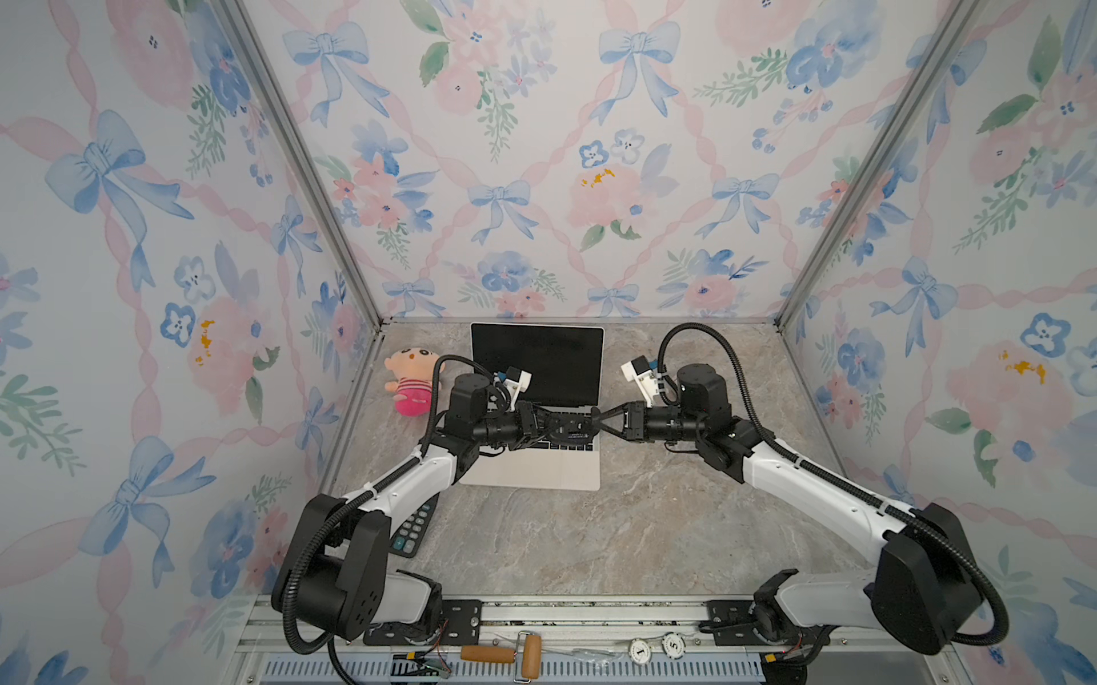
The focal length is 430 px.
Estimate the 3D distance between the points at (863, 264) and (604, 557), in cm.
85.4
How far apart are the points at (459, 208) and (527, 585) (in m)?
0.827
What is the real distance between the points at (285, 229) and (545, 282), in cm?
60.1
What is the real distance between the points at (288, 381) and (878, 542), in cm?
100.4
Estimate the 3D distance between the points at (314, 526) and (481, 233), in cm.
78.6
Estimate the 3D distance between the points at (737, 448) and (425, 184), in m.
0.836
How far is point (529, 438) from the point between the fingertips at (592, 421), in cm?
11.5
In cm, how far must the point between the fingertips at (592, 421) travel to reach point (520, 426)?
12.9
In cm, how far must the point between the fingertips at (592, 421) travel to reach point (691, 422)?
17.2
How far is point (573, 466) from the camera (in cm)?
94.6
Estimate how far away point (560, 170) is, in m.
0.934
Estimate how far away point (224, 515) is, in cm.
69.5
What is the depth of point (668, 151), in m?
0.901
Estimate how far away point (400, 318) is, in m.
1.251
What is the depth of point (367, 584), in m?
0.437
